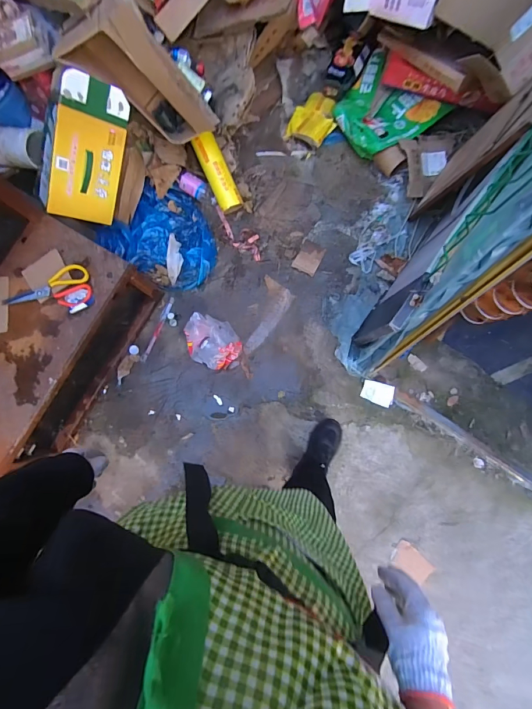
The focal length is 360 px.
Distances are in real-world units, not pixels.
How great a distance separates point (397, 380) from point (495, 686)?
107.2cm

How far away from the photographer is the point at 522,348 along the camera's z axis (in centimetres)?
134.4

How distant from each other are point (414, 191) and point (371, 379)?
27.90 inches

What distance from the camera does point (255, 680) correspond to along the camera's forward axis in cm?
18.5

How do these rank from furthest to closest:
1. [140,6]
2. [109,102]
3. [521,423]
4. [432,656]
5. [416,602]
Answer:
[521,423] → [140,6] → [109,102] → [416,602] → [432,656]

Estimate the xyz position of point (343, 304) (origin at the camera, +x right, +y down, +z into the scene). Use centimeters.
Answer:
(28.9, -18.7, 135.4)

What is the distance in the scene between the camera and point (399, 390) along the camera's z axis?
1.322m

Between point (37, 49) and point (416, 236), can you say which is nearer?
point (37, 49)

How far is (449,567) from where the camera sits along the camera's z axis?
125.2cm

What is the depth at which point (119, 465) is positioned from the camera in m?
1.329

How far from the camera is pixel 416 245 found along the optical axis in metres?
1.370

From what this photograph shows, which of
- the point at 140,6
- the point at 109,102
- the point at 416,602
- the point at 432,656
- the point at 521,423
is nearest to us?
the point at 432,656

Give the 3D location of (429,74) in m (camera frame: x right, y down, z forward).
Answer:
(0.549, -0.942, 1.224)

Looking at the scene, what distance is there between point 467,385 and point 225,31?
4.808ft

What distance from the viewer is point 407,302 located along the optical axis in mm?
920

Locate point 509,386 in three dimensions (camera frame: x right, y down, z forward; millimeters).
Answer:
(890, 116, 1334)

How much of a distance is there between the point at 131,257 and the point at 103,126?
1.365ft

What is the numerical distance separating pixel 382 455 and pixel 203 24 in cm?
158.3

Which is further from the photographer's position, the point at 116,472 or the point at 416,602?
the point at 116,472

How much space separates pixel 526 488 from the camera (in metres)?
1.269

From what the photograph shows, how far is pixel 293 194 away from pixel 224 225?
0.292 meters

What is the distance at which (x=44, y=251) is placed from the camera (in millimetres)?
1098
